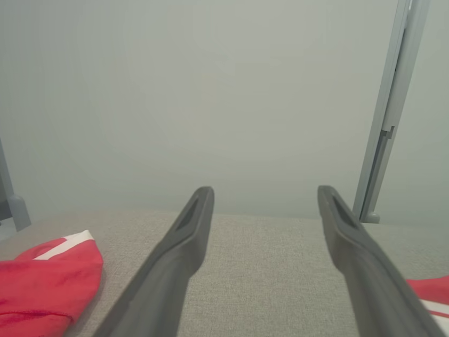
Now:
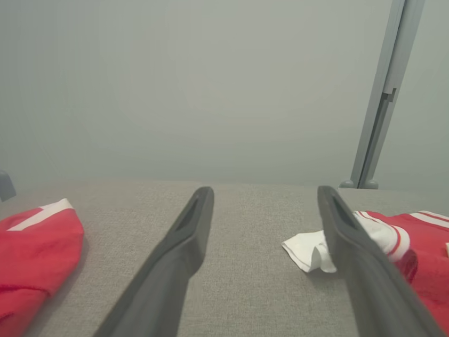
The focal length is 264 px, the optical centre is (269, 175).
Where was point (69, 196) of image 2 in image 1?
[88, 226]
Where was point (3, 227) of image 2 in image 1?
[31, 256]
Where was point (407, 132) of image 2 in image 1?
[406, 167]
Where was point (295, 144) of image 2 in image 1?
[298, 177]
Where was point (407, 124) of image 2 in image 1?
[406, 160]
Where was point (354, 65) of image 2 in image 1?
[354, 106]
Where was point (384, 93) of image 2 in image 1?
[383, 130]
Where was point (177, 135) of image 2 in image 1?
[187, 167]
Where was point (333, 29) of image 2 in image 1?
[334, 73]
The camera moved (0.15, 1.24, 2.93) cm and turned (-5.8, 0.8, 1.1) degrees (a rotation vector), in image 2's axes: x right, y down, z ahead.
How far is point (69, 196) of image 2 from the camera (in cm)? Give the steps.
Same point in image 1: (88, 226)
Lens distortion: too large to triangulate
Depth ≈ 36.1 cm
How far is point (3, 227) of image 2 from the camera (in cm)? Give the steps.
Same point in image 1: (31, 256)
Lens distortion: too large to triangulate
Depth ≈ 23.5 cm
